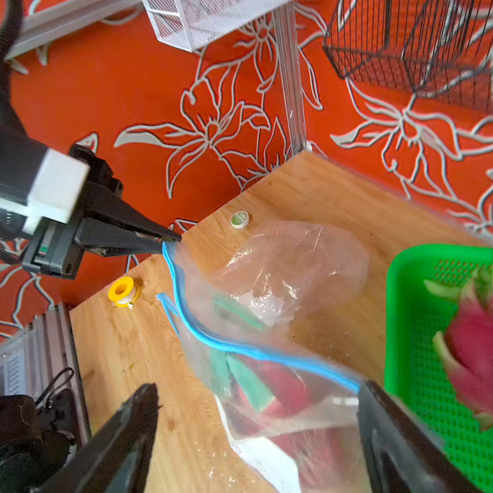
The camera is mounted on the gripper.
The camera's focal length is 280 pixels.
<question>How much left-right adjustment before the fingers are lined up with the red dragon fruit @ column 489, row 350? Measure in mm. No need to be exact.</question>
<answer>265 millimetres to the right, more or less.</answer>
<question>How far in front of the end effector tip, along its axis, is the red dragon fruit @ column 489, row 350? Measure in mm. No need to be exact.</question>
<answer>Looks like 172 millimetres.</answer>
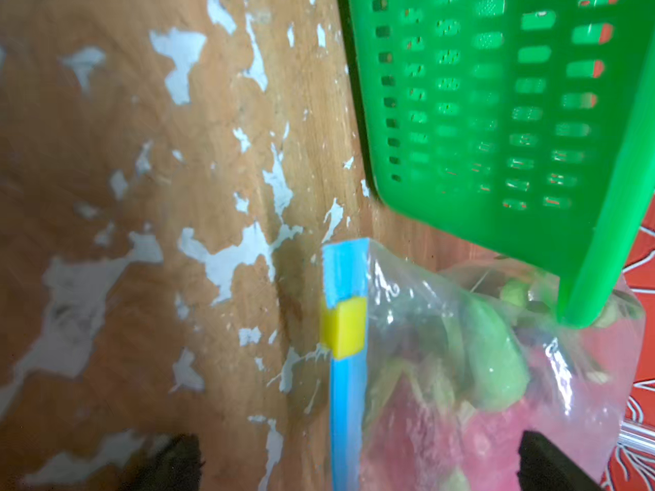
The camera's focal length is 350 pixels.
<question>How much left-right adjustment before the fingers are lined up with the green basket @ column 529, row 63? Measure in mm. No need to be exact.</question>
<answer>49 millimetres to the right, more or less.</answer>
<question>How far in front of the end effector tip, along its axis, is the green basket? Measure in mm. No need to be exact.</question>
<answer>Looks like 53 millimetres.</answer>
